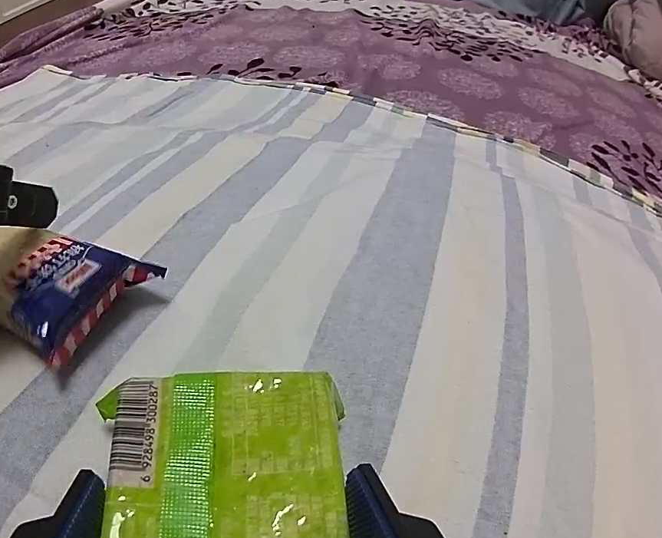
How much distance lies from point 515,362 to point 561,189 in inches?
12.40

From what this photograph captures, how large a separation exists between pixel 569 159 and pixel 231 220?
412mm

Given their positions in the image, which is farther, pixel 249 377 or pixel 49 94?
pixel 49 94

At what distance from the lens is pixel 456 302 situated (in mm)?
182

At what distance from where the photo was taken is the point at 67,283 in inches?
5.71

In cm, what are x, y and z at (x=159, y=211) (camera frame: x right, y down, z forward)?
(-8.4, -3.1, 22.6)

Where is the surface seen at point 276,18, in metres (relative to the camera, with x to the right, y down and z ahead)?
(-0.074, -0.467, 0.788)

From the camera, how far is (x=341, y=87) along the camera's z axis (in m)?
0.546

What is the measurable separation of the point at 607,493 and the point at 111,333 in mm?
181

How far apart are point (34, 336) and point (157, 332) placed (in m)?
0.044

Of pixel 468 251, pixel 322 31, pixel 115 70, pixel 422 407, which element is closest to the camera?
pixel 422 407

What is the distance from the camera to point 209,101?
0.473m

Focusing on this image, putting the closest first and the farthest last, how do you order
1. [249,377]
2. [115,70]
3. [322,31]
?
[249,377] < [115,70] < [322,31]

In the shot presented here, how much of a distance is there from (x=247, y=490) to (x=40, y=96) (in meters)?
0.610

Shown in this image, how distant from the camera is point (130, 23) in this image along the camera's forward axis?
82.7cm

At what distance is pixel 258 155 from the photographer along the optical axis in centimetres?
28.8

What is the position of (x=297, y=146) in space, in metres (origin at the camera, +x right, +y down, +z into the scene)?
(-0.019, -0.080, 0.304)

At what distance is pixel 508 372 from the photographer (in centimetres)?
15.6

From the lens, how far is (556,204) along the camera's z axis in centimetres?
27.7

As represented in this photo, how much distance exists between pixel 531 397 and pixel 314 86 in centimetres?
46.1

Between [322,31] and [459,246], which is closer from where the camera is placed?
[459,246]

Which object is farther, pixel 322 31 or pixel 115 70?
pixel 322 31

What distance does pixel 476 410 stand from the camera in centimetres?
14.2
